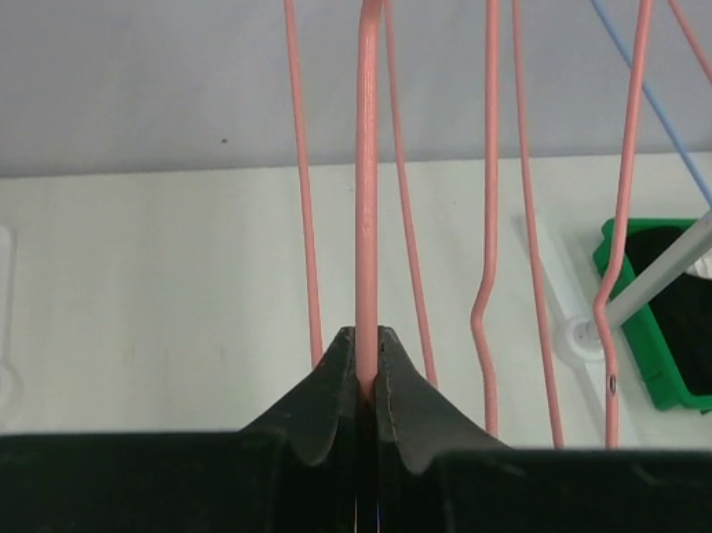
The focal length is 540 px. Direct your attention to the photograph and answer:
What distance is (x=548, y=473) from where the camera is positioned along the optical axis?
32mm

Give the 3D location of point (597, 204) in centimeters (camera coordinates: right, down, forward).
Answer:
(35.2, -9.0, 77.7)

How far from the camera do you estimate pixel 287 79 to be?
2.014ft

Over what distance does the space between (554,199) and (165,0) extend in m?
0.56

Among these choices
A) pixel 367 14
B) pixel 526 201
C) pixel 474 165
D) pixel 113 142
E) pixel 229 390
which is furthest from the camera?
pixel 474 165

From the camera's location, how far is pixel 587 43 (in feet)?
2.15

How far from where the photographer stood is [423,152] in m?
0.76

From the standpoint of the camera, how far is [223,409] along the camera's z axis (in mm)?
530

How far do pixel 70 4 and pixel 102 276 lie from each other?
26.8 centimetres

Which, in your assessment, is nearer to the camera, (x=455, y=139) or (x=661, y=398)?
(x=661, y=398)

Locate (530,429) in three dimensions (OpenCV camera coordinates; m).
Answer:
(0.187, 0.174, 0.569)

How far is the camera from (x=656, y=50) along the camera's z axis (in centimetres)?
68.8

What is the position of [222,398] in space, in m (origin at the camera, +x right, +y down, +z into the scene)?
(-0.133, 0.131, 0.535)

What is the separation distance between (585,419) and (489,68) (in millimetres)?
419

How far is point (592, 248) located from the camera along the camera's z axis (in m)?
0.73

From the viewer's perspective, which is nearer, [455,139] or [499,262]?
[499,262]

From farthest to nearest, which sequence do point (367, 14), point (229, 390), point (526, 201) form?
point (526, 201) > point (229, 390) > point (367, 14)

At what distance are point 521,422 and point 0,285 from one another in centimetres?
56.0

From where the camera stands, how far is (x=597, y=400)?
585 millimetres

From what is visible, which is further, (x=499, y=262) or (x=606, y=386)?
(x=499, y=262)

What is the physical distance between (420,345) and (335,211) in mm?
206

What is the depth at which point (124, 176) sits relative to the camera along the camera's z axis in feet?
2.19

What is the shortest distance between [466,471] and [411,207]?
2.272 feet
